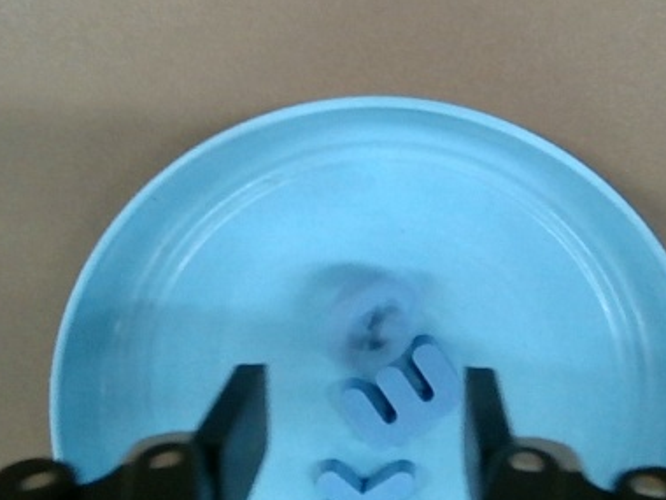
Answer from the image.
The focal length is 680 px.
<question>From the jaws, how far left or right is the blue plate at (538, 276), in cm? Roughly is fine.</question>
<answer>right by 5 centimetres</answer>
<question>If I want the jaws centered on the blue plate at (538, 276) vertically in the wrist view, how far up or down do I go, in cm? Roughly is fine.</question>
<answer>up by 2 centimetres</answer>
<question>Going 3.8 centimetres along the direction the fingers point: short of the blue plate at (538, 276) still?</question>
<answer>yes</answer>
